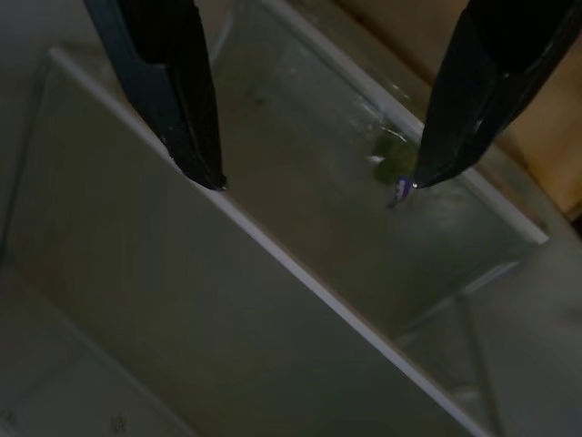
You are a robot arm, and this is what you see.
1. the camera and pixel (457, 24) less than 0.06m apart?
no
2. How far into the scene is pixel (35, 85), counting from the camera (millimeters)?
242mm
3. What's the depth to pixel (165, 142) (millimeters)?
83mm
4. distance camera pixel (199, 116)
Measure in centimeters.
8.3cm
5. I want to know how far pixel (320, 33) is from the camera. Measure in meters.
0.399m
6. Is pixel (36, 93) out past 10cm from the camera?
yes
